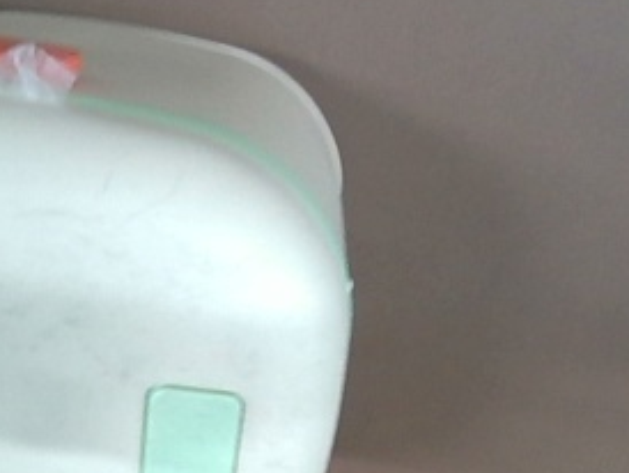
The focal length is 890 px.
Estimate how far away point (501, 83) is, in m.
0.375
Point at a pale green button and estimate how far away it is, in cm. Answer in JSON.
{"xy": [191, 425], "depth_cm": 23.7}
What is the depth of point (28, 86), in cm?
22.1
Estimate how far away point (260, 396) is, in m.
0.235
